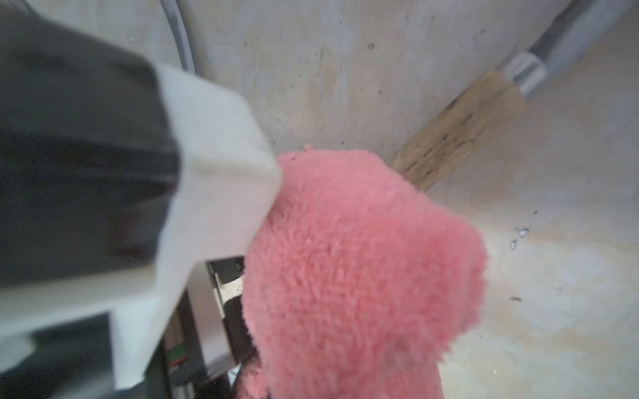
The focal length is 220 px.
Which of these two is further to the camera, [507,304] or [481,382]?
[481,382]

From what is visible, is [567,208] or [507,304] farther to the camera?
[507,304]

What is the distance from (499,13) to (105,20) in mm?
281

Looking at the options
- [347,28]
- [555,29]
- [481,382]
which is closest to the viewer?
[555,29]

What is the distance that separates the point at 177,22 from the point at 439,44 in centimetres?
17.0

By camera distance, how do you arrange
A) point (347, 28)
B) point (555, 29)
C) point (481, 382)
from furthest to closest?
point (481, 382)
point (347, 28)
point (555, 29)

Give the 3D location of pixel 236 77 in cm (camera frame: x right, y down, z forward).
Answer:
(-5.4, -8.6, 15.4)

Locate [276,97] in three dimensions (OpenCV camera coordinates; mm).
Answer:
(-25, -69, 145)

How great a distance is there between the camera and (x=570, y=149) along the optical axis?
0.307 feet

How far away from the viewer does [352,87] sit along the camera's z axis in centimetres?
12.3

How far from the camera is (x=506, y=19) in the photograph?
0.09 meters

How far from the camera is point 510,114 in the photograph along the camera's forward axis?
9.8cm

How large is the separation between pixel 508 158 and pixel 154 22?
245 millimetres

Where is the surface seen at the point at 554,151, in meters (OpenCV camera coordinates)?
(0.103, -0.024, 0.096)

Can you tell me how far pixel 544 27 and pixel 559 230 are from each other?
0.264 ft

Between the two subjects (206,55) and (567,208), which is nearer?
(567,208)

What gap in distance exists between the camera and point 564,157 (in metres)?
0.10

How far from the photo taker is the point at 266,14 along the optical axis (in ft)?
0.43

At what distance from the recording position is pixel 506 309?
0.13 metres

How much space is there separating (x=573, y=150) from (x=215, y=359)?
0.16 metres

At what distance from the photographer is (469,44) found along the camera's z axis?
96 mm

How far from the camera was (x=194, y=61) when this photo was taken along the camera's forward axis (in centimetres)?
16.4

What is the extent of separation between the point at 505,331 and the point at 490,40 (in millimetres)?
142
